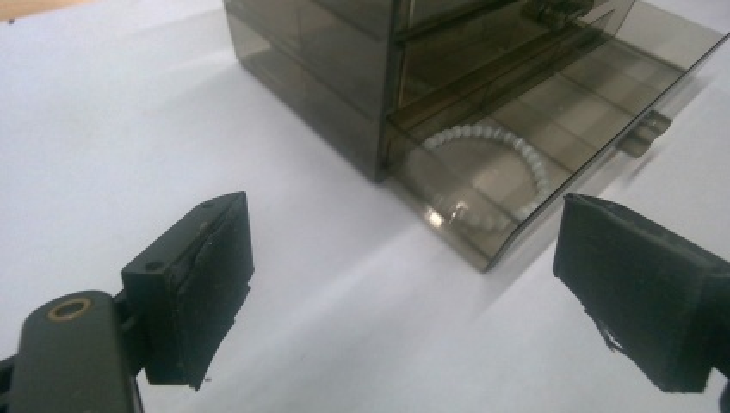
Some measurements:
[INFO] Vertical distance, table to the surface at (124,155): 0.0 centimetres
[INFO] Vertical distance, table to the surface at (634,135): 2.1 centimetres
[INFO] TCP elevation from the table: 4.3 centimetres
